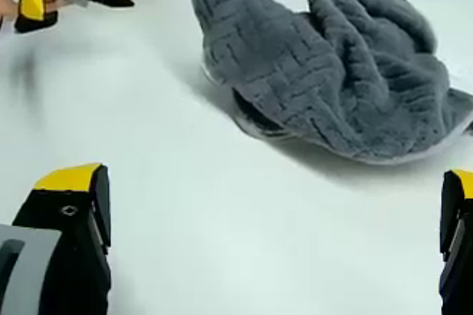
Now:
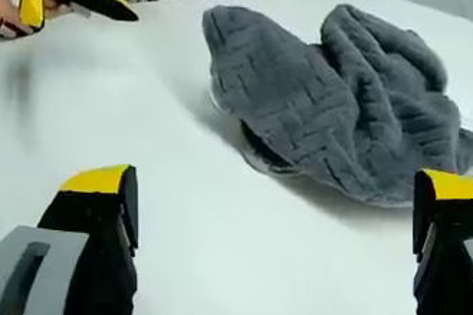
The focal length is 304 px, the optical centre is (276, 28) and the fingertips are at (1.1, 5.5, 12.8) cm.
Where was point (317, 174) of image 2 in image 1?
[305, 134]
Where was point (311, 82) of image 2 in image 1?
[296, 45]
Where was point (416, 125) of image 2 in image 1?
[402, 83]
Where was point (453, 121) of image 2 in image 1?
[440, 79]
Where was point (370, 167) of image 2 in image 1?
[356, 124]
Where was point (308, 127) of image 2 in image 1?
[295, 88]
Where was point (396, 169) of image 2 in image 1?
[381, 124]
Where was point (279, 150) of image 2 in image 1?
[269, 113]
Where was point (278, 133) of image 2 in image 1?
[267, 96]
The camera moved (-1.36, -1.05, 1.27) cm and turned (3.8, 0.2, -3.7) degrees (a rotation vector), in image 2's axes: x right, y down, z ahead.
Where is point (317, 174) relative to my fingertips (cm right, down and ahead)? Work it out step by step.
Same point in image 1: (305, 134)
Lens distortion: too large to triangulate
Depth ~ 19.9 cm
Right of the camera ~ 2.9 cm
Down from the camera ~ 10.5 cm
From the fingertips = (right, down, depth) - fingertips = (2.9, 10.5, 19.9) - (1.1, 5.5, 12.8) = (1.8, 5.0, 7.1) cm
Would the fingertips close on that exact spot? no
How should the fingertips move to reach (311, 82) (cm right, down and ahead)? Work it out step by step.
Same point in image 1: (296, 45)
Lens distortion: small
Corrected for the turn = (296, 45) rotated by (-3.8, -0.2, 3.7) degrees = (293, 67)
Disparity in x = 293 - 311 = -18 px
Pixels from centre = 293 - 276 = 17 px
Depth = (focal length * move right - pixels from centre * move ahead) / disparity = (304 * (-1.36) - 17 * 1.27) / (-18) = (-413.44 - 21.59) / (-18) = -435.03 / (-18) = 24.2 cm
Right of the camera = (x - centre x) * depth / focal length = (311 - 276) * 24.2 / 304 = 2.8 cm
Down from the camera = (y - centre y) * depth / focal length = (82 - 28) * 24.2 / 304 = 4.3 cm
From the fingertips = (right, down, depth) - fingertips = (2.8, 4.3, 24.2) - (1.1, 5.5, 12.8) = (1.7, -1.2, 11.4) cm
Would the fingertips close on that exact spot? no
